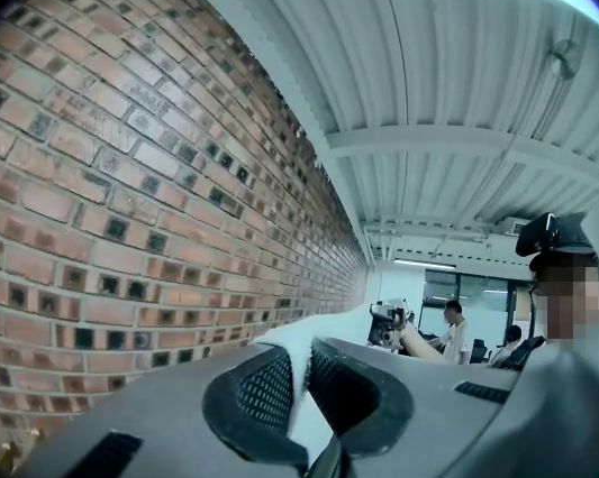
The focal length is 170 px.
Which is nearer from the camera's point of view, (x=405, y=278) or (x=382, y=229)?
(x=382, y=229)

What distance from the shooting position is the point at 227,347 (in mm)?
506

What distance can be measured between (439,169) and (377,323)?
5.617ft

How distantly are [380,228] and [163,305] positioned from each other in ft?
7.922

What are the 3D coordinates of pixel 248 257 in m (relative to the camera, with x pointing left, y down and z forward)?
(0.184, 0.066, 0.601)

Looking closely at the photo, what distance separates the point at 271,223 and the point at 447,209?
7.617 ft

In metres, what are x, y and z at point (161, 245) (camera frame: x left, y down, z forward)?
(0.328, 0.009, 0.340)

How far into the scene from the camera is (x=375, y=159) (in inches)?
58.83

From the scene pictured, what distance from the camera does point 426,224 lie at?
2.232m

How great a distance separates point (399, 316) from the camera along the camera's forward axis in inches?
16.15

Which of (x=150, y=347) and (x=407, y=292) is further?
(x=407, y=292)

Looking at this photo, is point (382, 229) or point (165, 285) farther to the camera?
point (382, 229)

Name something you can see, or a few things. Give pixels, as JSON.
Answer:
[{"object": "cloth", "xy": [299, 356]}]

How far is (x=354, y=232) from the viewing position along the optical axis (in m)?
2.146

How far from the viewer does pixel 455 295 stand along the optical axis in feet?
10.026

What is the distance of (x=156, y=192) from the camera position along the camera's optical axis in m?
0.324

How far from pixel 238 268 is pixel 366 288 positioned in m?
3.847

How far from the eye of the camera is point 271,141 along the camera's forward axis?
66.2 centimetres
